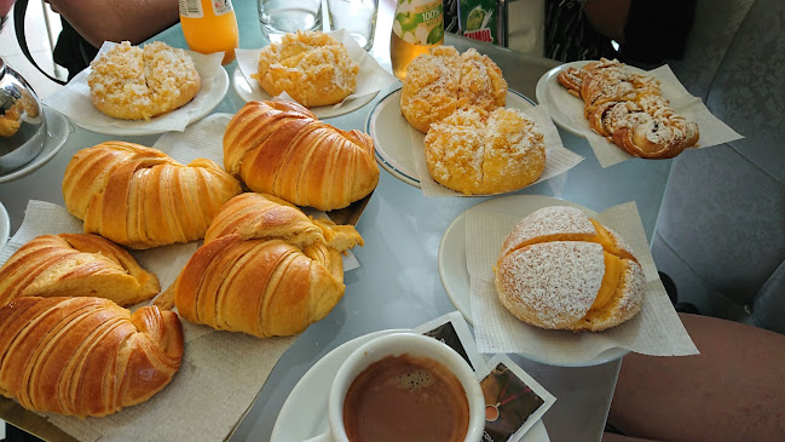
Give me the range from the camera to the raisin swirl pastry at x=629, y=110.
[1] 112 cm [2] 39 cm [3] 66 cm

3

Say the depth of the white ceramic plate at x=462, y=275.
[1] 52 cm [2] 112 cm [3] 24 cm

1

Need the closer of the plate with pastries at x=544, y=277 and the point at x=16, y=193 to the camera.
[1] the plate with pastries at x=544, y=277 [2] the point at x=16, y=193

1

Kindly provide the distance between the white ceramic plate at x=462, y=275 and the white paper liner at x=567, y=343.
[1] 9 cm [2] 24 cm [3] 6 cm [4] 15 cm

1

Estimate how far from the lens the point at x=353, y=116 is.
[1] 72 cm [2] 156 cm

1

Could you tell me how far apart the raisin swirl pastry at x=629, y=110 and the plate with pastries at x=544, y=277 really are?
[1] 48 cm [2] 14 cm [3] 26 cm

3

